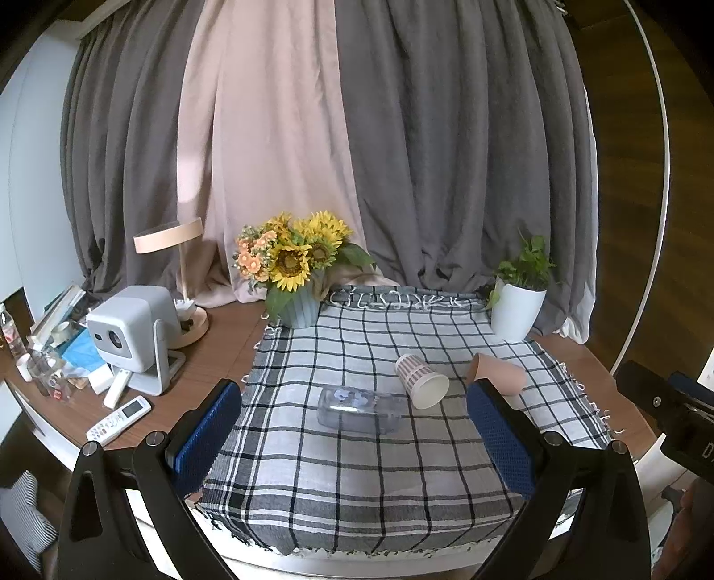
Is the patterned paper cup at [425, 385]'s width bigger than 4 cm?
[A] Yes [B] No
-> [A] Yes
